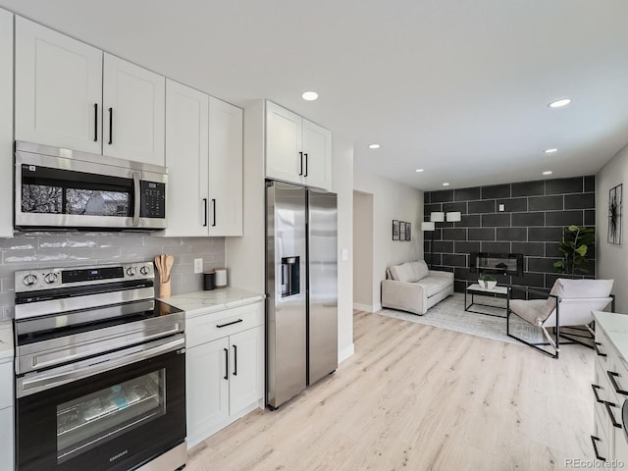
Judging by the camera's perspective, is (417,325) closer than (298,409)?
No

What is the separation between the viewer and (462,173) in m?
5.06

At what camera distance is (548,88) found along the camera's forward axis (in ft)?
7.00

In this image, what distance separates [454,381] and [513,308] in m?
1.86

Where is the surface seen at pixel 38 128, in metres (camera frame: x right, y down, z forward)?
(-1.46, -0.57, 1.53)

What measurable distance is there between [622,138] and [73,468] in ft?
17.8

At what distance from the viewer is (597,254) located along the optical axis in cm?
511

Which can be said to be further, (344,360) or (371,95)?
(344,360)

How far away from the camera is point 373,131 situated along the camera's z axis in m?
3.08

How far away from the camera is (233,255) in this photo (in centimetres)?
262

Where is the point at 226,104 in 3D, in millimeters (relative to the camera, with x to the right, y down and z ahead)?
(-731, -1091, 2406)

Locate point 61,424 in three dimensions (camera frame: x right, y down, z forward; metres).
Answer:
(-1.23, 0.92, 1.41)

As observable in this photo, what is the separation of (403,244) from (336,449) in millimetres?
4929

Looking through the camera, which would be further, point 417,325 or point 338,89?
point 417,325

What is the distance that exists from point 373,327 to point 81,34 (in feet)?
14.3

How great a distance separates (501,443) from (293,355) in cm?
158

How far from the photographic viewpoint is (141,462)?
5.24 ft

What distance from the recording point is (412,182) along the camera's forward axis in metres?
5.94

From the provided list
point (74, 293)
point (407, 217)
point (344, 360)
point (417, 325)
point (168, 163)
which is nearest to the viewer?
point (74, 293)

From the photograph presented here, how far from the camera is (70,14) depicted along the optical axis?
1.45m

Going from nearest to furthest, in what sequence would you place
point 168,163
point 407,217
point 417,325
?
point 168,163 → point 417,325 → point 407,217

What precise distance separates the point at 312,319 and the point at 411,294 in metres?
2.92

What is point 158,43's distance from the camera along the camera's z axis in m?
1.67
